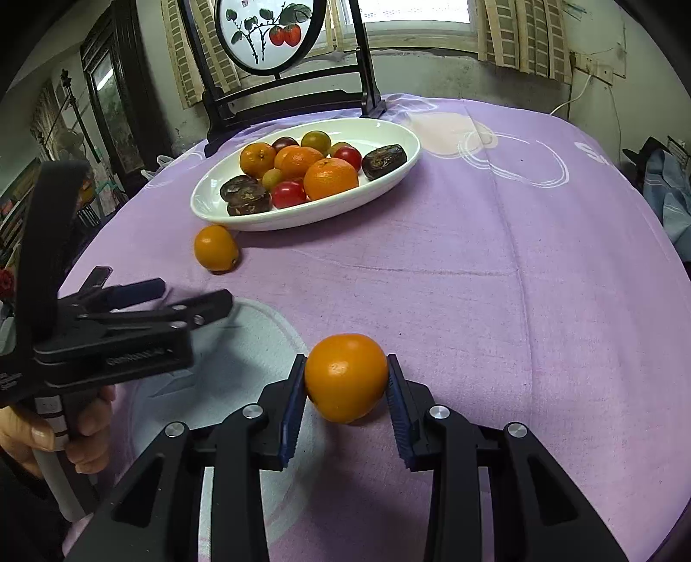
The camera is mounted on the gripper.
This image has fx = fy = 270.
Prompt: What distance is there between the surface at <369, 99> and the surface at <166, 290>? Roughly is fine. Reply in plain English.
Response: As the crow flies, the surface at <369, 99> to the surface at <166, 290> is 400 millimetres.

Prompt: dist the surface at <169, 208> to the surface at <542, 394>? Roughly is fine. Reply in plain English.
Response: The direct distance between the surface at <169, 208> and the surface at <542, 394> works out to 466 millimetres.

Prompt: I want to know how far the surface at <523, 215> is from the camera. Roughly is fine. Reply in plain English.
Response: The surface at <523, 215> appears at a camera distance of 186 millimetres.

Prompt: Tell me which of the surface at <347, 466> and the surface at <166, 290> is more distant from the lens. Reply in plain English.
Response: Ranking the surface at <347, 466> and the surface at <166, 290> by depth, the farther comes out as the surface at <166, 290>.

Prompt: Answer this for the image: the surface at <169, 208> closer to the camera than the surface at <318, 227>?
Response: No.

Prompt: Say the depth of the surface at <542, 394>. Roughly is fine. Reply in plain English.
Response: Relative to the camera, the surface at <542, 394> sits at a depth of 108 millimetres.

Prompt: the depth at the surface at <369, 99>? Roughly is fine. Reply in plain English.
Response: In this image, the depth of the surface at <369, 99> is roughly 348 millimetres.

